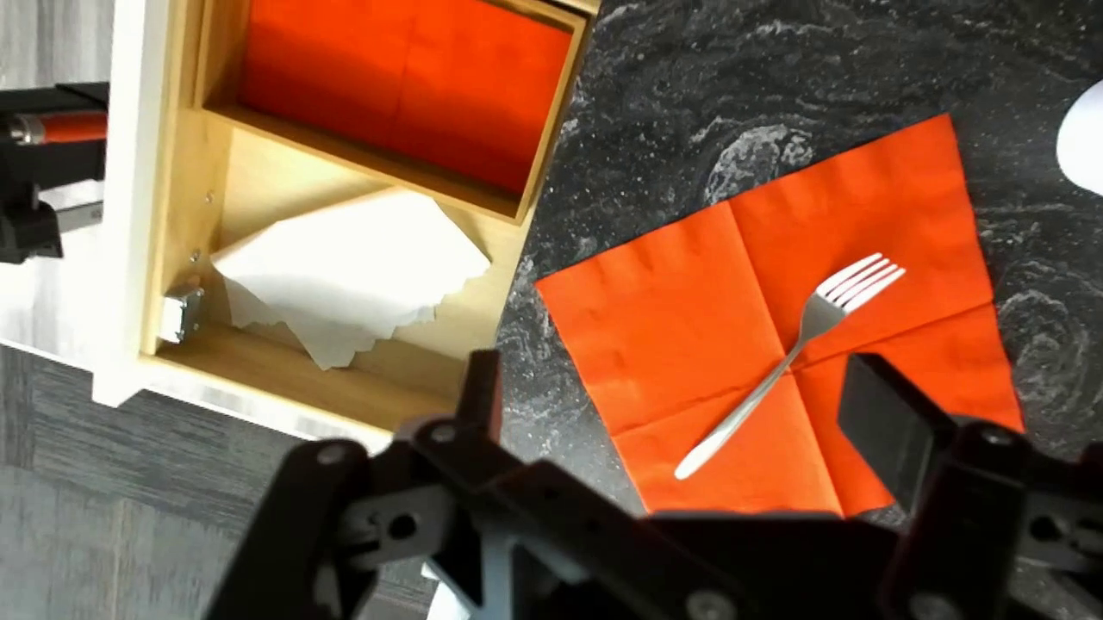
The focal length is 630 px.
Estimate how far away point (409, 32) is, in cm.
48.4
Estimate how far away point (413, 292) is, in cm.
57.0
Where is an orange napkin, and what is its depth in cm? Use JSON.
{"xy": [676, 311], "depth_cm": 40.2}
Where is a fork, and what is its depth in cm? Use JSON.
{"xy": [851, 287], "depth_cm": 38.3}
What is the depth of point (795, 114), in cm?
35.5
